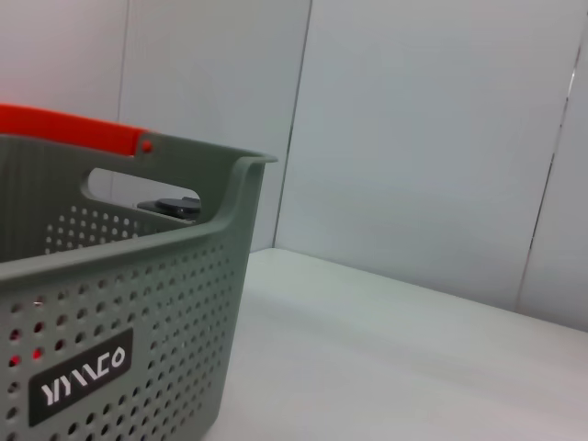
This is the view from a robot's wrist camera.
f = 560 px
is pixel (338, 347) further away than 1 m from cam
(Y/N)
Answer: N
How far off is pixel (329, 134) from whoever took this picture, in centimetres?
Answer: 89.1 cm
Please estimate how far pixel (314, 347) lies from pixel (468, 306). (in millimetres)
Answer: 316 mm
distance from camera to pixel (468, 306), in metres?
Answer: 0.779 m
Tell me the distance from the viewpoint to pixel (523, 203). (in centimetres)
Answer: 80.0 cm
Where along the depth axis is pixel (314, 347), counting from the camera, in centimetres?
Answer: 55.5 cm
